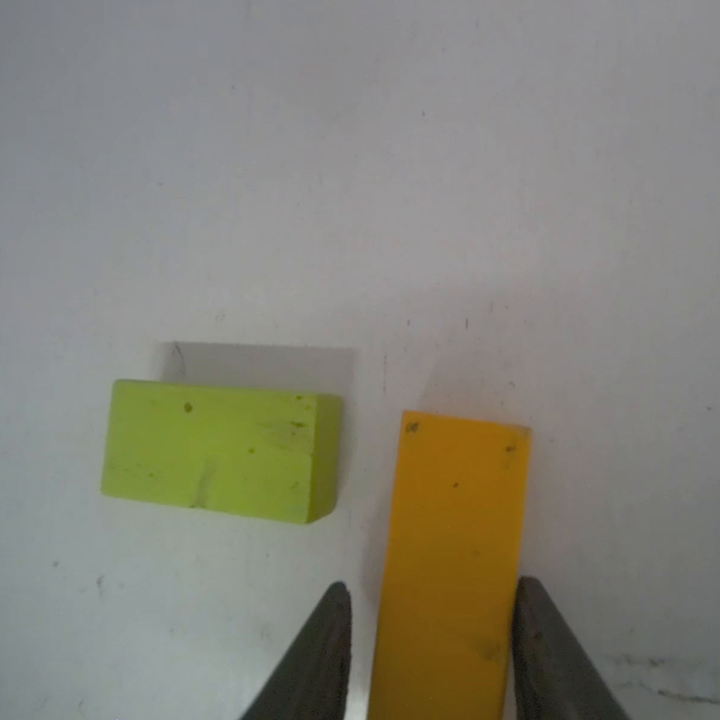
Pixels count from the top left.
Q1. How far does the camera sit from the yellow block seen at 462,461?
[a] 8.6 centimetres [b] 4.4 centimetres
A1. a

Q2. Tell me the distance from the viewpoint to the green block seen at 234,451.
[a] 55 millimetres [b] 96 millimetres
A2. b

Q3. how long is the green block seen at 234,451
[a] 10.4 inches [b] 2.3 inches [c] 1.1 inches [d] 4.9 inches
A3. b

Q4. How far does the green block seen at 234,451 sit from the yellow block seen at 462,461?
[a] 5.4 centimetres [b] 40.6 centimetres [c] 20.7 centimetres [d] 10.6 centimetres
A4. a

